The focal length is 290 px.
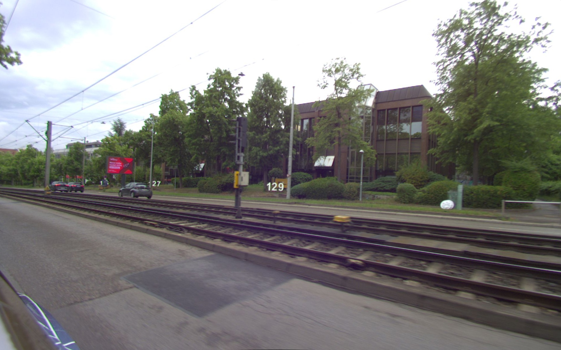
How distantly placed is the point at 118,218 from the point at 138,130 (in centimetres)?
4348

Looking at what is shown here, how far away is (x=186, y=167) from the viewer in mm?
44043

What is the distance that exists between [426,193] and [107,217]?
20.2 metres

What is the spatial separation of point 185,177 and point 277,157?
27.8m

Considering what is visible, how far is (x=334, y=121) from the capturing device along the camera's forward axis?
93.3ft

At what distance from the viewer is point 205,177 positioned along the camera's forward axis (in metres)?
46.6

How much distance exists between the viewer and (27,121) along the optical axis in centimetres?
2845

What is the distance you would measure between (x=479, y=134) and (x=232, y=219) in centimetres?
1799

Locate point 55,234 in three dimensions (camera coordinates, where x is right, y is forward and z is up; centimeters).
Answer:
(-594, 784, -158)

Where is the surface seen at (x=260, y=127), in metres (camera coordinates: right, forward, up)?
(-1.74, 32.16, 5.05)

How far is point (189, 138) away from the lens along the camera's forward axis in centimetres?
3882

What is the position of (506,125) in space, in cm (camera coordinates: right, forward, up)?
(1535, 1944, 316)

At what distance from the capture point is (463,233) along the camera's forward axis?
8.21m

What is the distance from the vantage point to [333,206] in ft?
65.2

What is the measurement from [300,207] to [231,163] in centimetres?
1649

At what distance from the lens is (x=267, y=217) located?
1108cm

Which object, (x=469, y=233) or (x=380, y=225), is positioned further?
(x=380, y=225)

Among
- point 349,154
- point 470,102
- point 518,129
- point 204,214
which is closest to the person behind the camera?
point 204,214

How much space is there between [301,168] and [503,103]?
2173cm

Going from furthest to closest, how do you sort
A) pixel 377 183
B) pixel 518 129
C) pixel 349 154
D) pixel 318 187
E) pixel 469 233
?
pixel 349 154 > pixel 377 183 > pixel 318 187 > pixel 518 129 > pixel 469 233

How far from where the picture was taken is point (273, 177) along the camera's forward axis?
38.4m

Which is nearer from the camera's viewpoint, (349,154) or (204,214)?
(204,214)

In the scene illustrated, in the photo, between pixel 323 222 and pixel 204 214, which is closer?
pixel 323 222
